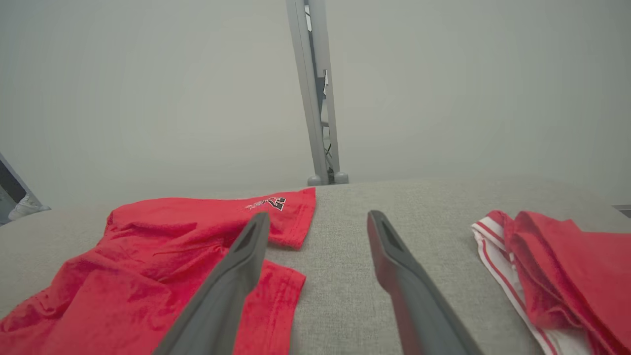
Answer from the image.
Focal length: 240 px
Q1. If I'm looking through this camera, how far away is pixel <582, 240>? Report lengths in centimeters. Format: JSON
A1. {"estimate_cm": 17.1}

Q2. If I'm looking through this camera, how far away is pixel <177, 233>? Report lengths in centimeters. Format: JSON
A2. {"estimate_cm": 25.6}

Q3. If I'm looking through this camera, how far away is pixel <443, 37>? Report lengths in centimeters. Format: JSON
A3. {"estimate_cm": 48.5}

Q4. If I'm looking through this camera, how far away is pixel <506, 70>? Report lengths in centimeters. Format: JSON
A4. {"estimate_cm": 50.3}

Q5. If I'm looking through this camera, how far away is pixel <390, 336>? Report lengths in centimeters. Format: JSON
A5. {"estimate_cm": 17.0}

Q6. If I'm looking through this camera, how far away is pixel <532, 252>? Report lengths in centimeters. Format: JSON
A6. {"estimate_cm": 16.5}

